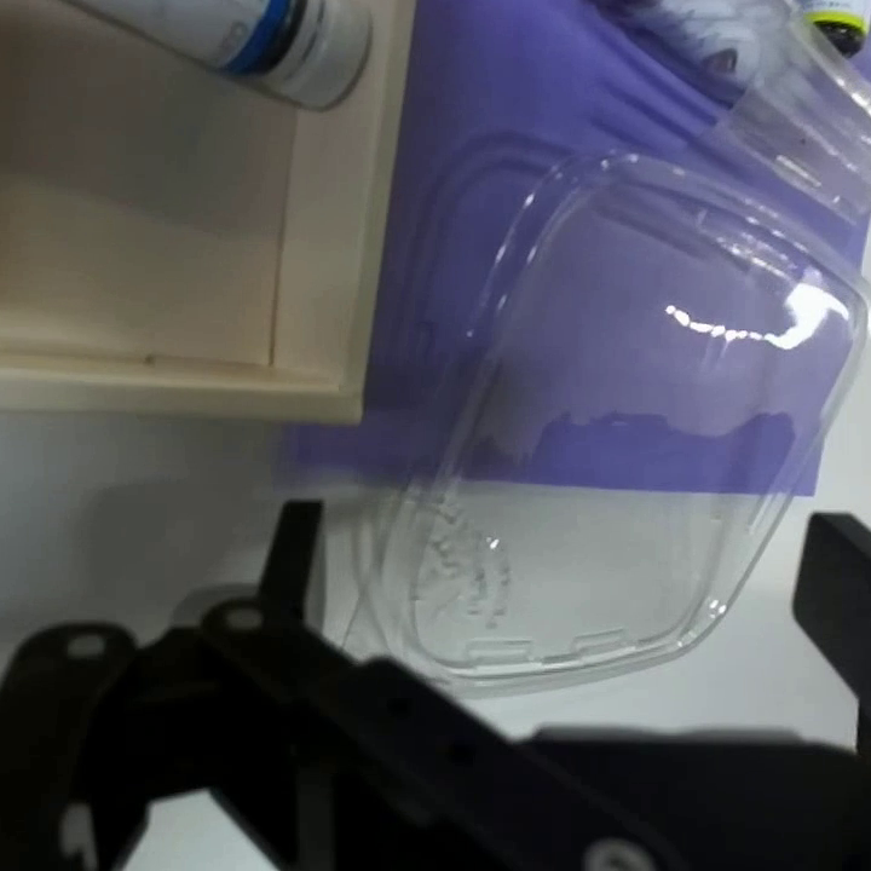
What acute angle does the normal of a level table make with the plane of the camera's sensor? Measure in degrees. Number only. 46
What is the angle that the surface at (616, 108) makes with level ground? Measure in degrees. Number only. 1
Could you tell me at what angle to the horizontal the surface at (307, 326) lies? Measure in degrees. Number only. 87
